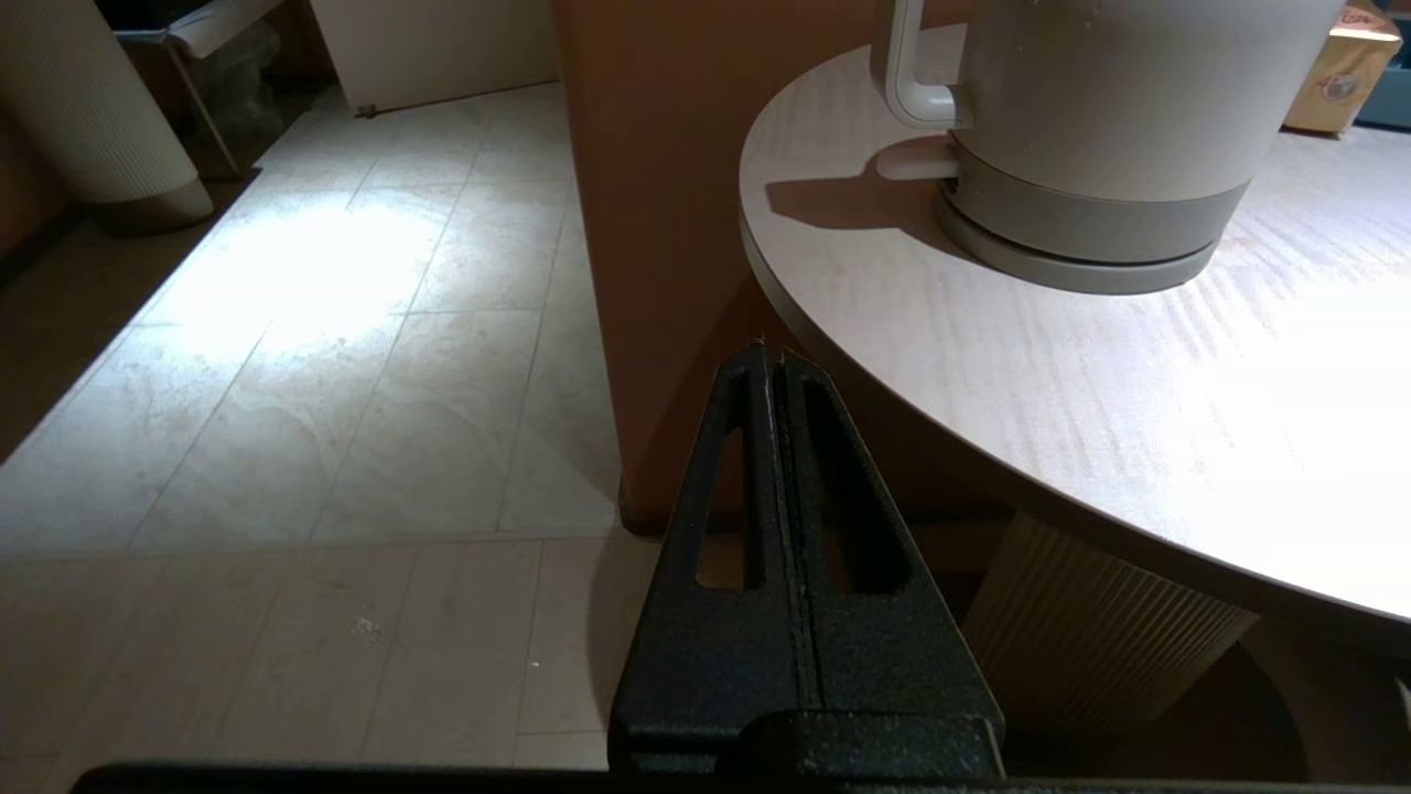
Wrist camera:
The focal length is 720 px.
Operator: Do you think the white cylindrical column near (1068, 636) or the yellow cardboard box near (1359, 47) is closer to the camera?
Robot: The yellow cardboard box.
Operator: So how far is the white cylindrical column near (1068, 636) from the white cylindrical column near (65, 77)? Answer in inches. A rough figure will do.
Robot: 80 in.
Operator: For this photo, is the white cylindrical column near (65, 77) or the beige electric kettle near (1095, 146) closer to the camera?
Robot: The beige electric kettle.
